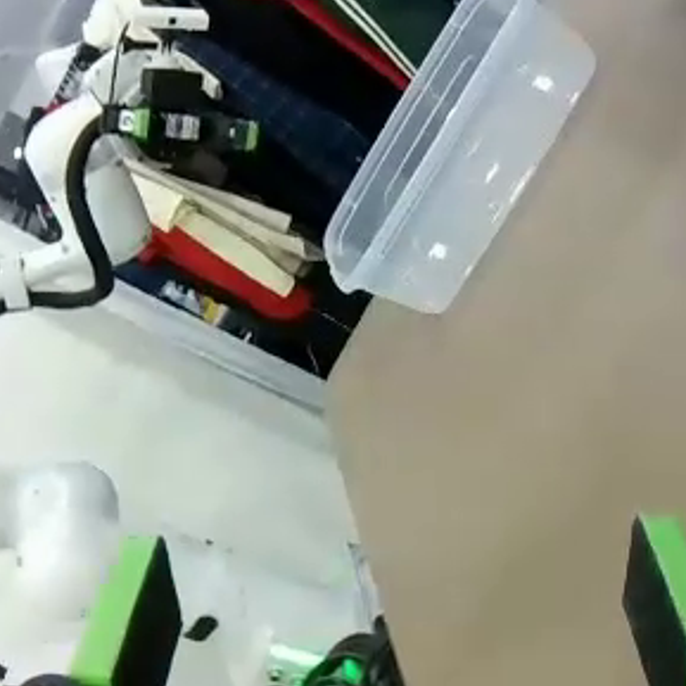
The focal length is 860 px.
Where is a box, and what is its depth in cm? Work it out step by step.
Pixel: (468, 148)
Endpoints: (371, 293), (546, 8)
Span in the image = sqrt((546 - 371)^2 + (293 - 8)^2) = 334 px
True span ≈ 29.7 cm
Depth = focal length * true span / span in the image = 860 * 29.7 / 334 = 76.5 cm
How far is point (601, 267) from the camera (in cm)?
59.4
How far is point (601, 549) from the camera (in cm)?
44.7
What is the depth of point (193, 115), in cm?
75.5
